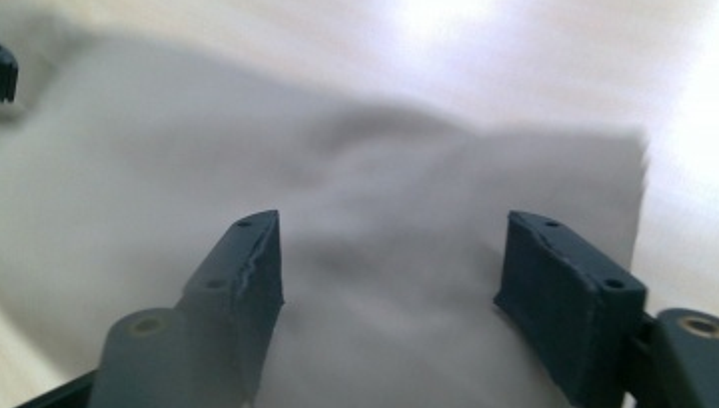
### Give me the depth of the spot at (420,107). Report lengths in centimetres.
I'd estimate 22.1 centimetres.

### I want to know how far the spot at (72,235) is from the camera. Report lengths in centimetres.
Approximately 18.5 centimetres.

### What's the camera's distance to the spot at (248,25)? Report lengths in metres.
0.272 metres, roughly.

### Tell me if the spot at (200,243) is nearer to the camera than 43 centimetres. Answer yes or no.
yes

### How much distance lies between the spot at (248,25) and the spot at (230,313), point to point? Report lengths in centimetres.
roughly 24.6 centimetres

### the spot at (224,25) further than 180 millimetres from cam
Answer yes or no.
yes

